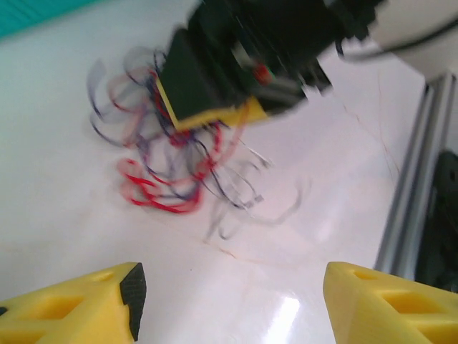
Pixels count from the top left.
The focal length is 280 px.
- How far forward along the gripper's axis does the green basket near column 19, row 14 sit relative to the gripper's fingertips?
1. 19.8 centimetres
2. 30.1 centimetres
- 1
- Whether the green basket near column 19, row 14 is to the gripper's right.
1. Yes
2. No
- 2
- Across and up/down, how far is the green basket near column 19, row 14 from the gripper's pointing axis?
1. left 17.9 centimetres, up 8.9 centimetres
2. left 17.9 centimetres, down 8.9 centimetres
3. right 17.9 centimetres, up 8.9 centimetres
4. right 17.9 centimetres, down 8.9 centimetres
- 1
